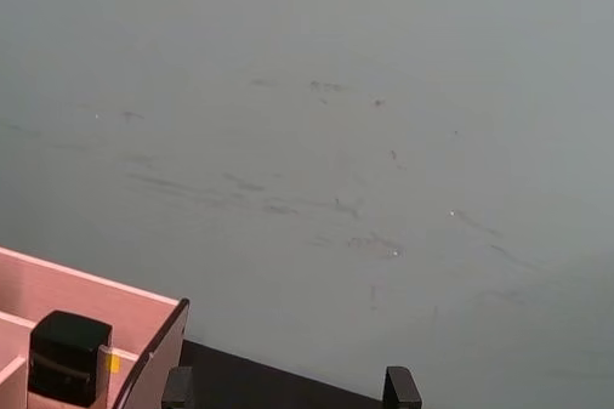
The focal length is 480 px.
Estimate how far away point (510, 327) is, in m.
0.449
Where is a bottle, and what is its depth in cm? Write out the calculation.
Position in the image: (69, 342)
Opposite edges: (29, 379), (107, 384)
Size in pixels = sqrt((107 - 29)**2 + (384 - 379)**2) = 78 px
Actual size ~ 4.2 cm
Depth = focal length * actual size / size in pixels = 480 * 4.2 / 78 = 25.8 cm
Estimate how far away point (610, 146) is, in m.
0.382
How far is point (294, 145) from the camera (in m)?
0.436
